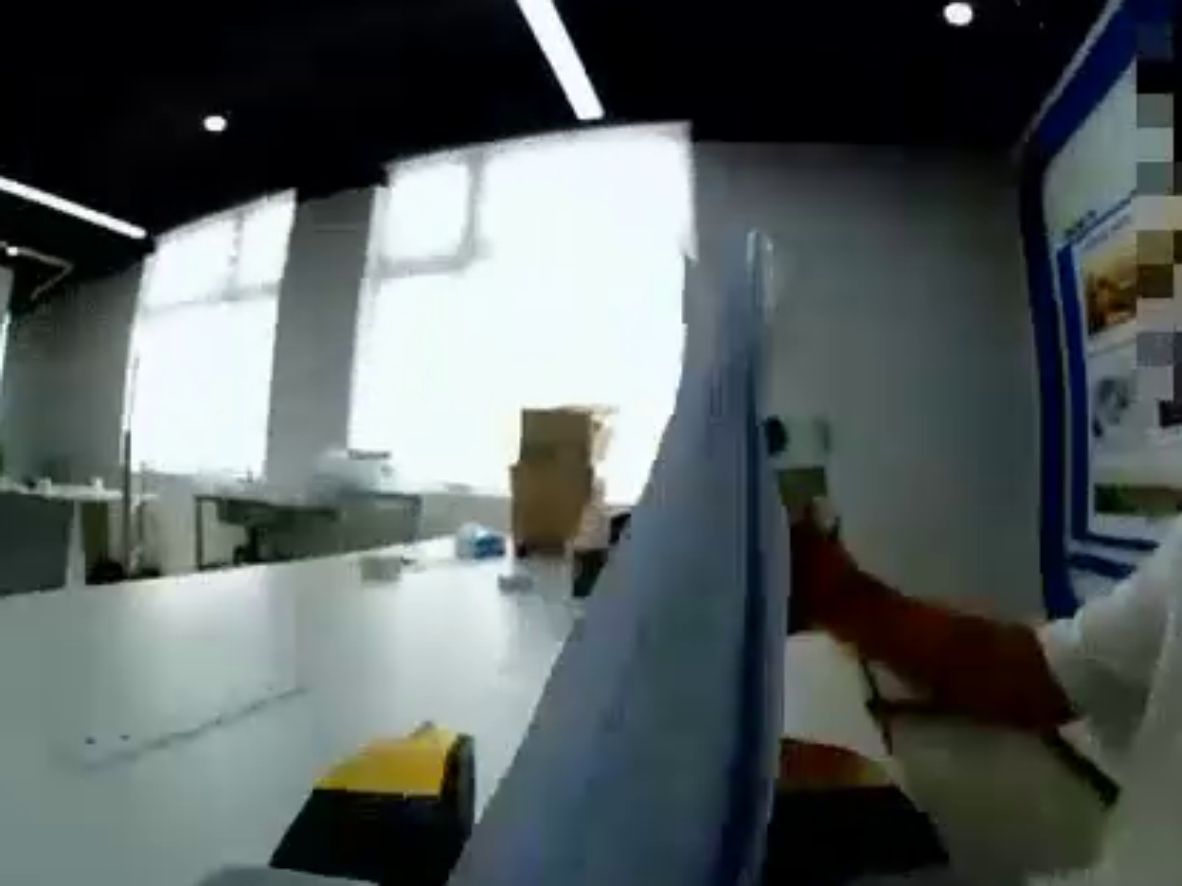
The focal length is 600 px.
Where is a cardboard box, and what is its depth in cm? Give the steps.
Location: (549, 495)
Edges: (512, 506), (583, 506)
Size in the image = 583 − 512 = 71 px
True size ≈ 21.5 cm
Depth = focal length × true size / size in the image = 600 × 21.5 / 71 = 181.7 cm
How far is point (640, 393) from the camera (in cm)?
262.3
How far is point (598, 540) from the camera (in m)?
1.201
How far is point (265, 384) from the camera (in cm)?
316.2
